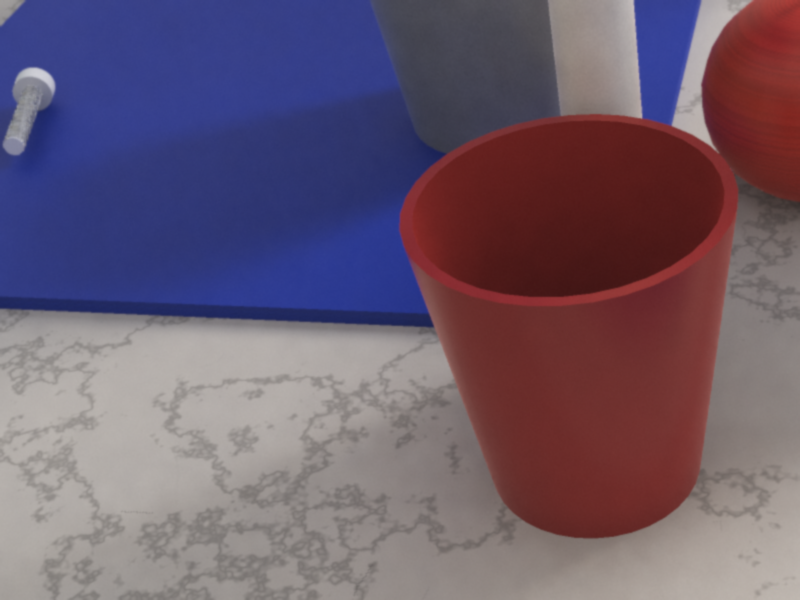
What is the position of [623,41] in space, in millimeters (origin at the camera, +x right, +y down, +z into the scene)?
(54, -63, 362)

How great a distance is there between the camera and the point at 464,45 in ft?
1.55

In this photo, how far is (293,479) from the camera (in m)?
0.40

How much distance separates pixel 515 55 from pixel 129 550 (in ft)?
0.65

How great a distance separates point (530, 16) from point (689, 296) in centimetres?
17.3

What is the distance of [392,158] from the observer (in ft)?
1.69

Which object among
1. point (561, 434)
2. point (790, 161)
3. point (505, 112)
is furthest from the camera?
point (505, 112)

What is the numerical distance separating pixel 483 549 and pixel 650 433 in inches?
2.19

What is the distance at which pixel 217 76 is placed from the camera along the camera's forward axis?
58.5cm

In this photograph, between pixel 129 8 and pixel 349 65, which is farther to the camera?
pixel 129 8

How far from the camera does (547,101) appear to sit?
49.2 cm

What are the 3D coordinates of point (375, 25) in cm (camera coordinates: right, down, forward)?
(-1.0, -11.0, 59.8)

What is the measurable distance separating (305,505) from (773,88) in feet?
0.58

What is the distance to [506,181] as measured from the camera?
0.37 meters

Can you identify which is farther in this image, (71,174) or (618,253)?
(71,174)

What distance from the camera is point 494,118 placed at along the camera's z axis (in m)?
0.49

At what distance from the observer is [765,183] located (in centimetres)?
44.7

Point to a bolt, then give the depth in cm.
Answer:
(29, 101), 57.0 cm
